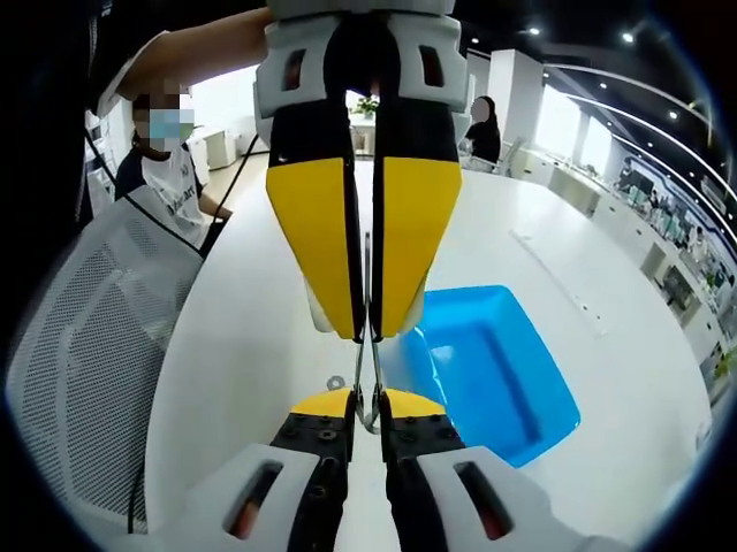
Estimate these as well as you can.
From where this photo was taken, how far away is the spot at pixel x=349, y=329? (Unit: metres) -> Roughly 0.062 m.
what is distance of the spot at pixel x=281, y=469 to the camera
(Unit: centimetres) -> Roughly 4.8 cm.
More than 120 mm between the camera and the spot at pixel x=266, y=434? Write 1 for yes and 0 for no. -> 1
